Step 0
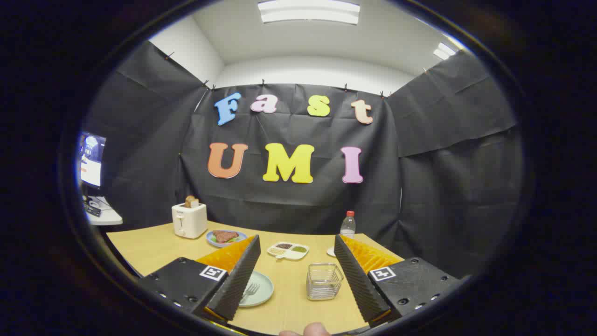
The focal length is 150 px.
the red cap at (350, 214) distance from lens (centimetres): 55.1
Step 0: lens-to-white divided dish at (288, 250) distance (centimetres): 54.6
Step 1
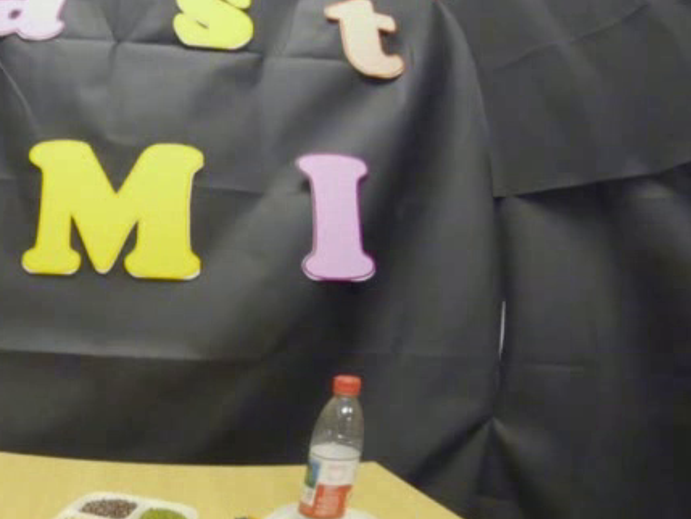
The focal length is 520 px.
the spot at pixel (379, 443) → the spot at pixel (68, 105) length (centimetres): 104.6
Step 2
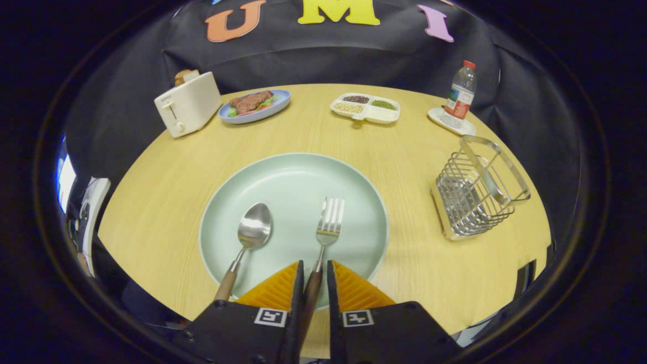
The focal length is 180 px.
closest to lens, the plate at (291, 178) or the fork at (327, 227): fork
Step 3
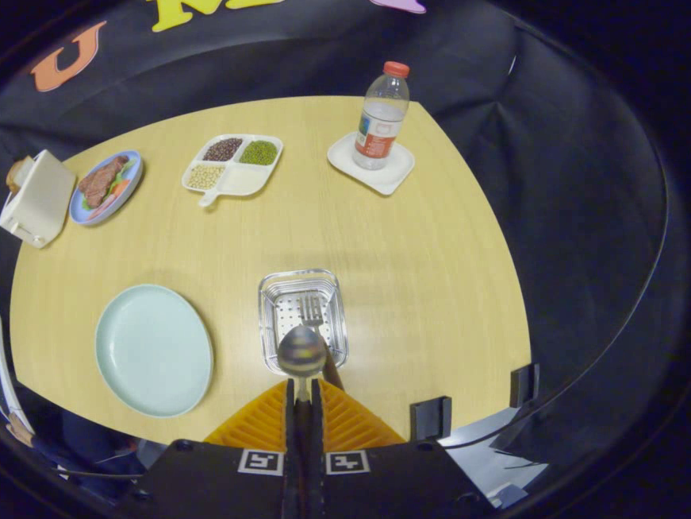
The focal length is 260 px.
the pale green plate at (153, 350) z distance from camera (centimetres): 25.2
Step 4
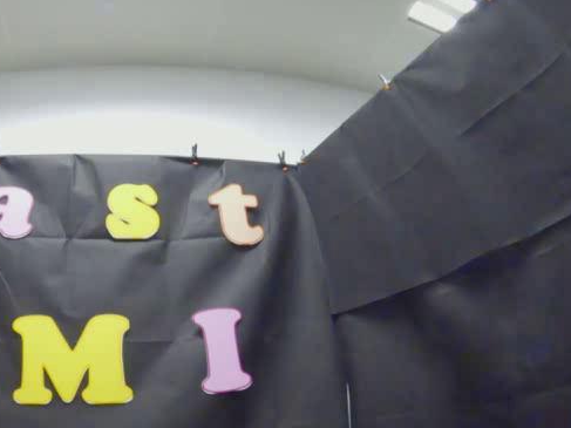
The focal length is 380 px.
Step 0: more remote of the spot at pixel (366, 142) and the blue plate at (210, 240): spot at pixel (366, 142)
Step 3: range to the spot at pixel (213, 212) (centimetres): 35.0
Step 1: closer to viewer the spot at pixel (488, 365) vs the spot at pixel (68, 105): spot at pixel (68, 105)
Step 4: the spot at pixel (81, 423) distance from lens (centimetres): 73.9
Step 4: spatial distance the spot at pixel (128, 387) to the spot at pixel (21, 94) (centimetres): 205.0
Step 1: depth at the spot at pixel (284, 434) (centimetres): 98.1
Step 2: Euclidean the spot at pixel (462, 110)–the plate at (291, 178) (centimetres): 43.1
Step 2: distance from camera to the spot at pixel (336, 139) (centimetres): 30.8
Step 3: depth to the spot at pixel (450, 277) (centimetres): 34.1
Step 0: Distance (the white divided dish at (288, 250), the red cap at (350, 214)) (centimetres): 31.1
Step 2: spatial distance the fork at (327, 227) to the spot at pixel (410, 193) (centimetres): 12.3
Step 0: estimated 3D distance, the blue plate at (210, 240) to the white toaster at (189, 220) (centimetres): 13.6
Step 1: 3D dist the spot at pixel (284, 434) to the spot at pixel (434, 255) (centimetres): 54.6
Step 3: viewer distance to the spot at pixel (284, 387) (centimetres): 11.6
